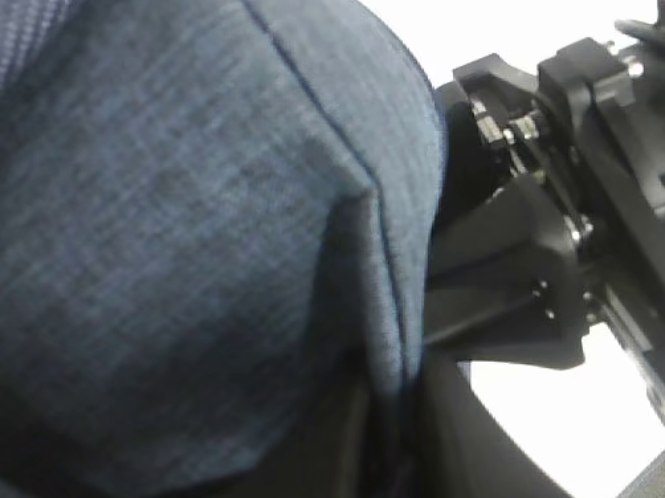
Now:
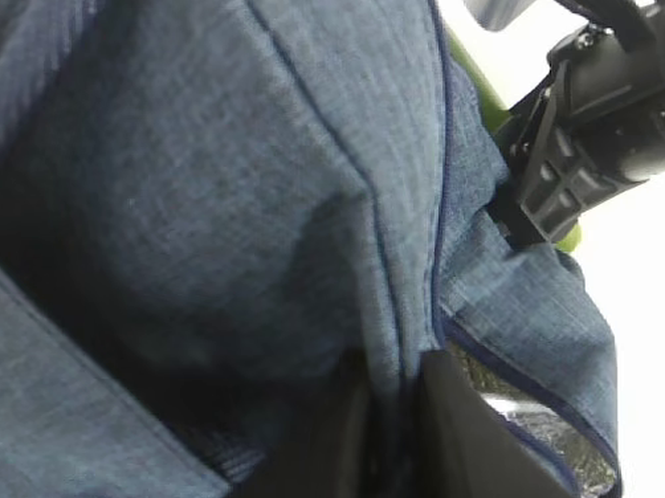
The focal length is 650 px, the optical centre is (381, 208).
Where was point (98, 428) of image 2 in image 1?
out of view
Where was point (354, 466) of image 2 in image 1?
on the gripper
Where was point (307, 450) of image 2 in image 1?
on the gripper
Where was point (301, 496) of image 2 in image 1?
on the gripper
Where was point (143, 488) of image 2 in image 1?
out of view
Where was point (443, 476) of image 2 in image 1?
on the gripper
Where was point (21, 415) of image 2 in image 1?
out of view
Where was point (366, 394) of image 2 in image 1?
on the gripper
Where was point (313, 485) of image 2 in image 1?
on the gripper
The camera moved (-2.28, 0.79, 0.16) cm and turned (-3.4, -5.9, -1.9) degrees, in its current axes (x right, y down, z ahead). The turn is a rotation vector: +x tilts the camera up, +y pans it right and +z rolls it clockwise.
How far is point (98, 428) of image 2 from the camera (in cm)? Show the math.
In image 1: out of view, so can't triangulate
Depth by eye: about 11.0 cm
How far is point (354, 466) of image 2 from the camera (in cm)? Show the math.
In image 1: it moves with the camera, so can't triangulate
Depth by eye: about 8.2 cm
